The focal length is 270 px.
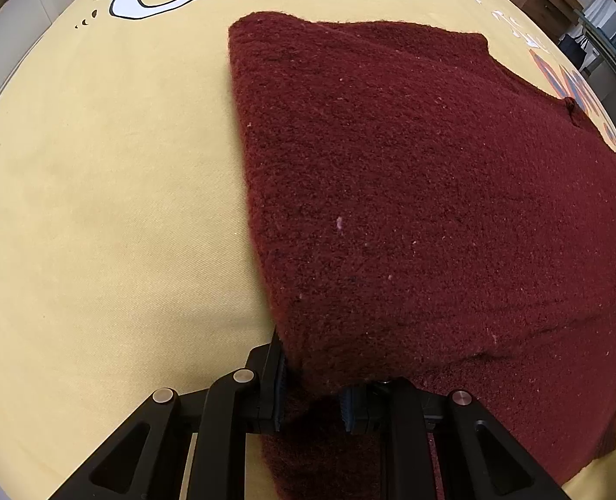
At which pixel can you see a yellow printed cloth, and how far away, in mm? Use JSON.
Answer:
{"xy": [91, 224], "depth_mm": 98}

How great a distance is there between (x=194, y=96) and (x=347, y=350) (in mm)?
140

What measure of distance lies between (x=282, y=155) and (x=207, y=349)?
0.259 feet

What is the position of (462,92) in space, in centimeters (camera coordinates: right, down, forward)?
(8.9, -9.2, 11.6)

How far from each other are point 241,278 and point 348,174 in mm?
56

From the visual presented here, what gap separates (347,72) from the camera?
0.10 metres

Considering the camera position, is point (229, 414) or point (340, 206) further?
point (340, 206)

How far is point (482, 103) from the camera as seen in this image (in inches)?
4.65

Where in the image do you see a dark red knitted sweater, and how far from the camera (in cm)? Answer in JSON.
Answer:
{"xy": [430, 206], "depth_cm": 9.5}

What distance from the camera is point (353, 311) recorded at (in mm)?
84

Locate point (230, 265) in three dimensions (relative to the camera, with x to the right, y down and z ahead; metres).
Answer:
(-0.030, 0.006, 0.102)

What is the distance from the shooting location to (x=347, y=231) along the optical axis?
3.51 inches

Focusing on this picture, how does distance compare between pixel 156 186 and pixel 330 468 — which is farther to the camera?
pixel 156 186

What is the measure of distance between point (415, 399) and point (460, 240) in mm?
65

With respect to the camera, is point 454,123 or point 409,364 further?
point 454,123

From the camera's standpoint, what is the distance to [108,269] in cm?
9.6

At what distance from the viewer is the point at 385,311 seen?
85 mm

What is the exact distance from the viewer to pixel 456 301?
0.09 meters

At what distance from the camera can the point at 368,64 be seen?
0.11 m
